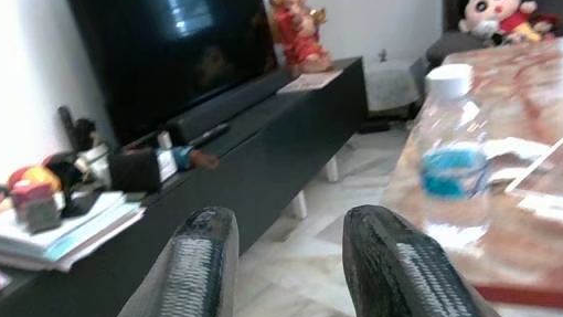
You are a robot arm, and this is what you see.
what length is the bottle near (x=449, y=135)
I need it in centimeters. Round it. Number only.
14
